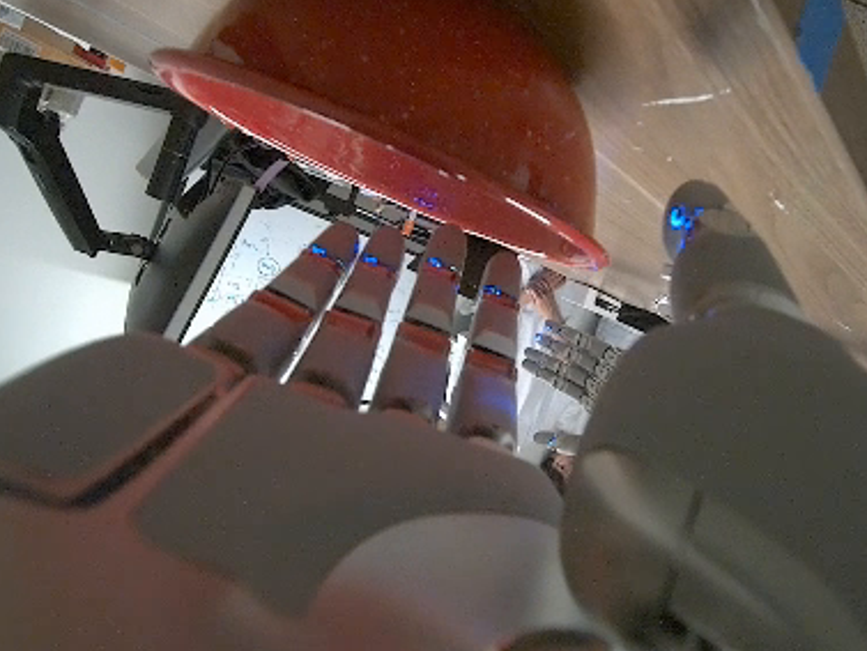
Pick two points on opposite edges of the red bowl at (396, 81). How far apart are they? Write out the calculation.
Physical span ≈ 10.8 cm
Edges: (228, 2), (593, 165)
Span in the image = √((593 - 228)² + (165 - 2)²) = 400 px
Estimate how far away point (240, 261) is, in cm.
214.3
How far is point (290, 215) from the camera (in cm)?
222.7
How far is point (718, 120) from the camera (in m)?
0.170
